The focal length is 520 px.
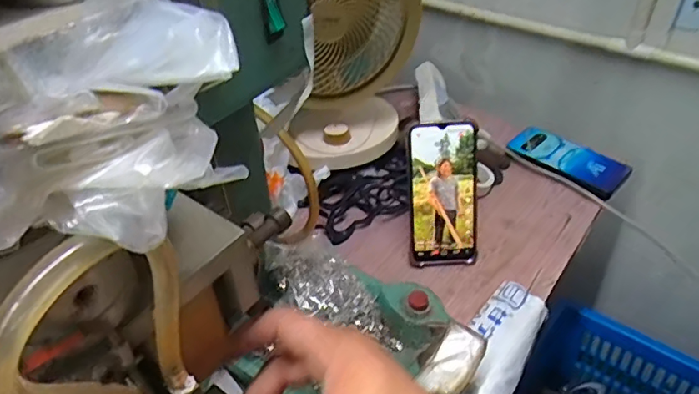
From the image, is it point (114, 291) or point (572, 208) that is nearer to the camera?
point (114, 291)

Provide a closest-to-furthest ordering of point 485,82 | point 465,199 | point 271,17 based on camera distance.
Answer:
1. point 271,17
2. point 465,199
3. point 485,82

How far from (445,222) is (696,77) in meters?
0.51

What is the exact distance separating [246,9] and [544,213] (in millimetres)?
524

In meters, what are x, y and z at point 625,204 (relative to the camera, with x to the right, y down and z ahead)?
(0.542, 0.016, 1.014)

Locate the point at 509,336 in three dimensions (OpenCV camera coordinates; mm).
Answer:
(168, 147, 542)

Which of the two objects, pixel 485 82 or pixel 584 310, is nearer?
pixel 584 310

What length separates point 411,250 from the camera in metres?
0.61

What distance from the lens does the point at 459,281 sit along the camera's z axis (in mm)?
601

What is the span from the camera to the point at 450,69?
1.11 meters

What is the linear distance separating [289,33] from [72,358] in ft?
0.70

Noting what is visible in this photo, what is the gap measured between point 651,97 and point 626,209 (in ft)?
0.81

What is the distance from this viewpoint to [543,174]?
73.0 cm

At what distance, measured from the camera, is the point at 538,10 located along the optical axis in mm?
920

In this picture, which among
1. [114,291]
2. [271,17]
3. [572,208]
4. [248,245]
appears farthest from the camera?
[572,208]

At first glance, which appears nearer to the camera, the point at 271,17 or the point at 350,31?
the point at 271,17

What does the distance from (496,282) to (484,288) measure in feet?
0.06

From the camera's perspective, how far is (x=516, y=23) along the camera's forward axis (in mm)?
986

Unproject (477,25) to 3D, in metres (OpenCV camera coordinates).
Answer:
(0.250, -0.334, 1.005)

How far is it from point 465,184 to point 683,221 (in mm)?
640

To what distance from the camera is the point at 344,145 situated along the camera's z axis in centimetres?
70.9

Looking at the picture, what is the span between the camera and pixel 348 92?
2.235 ft

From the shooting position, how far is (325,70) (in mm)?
647
